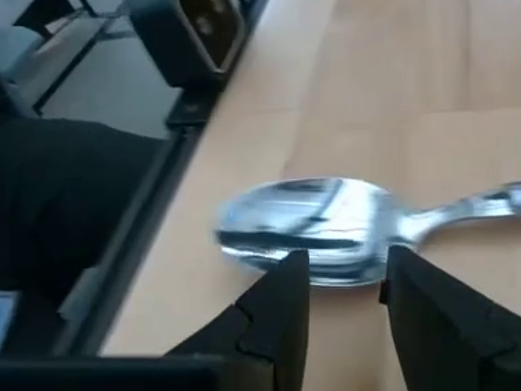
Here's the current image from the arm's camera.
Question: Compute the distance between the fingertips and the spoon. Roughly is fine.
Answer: approx. 20mm

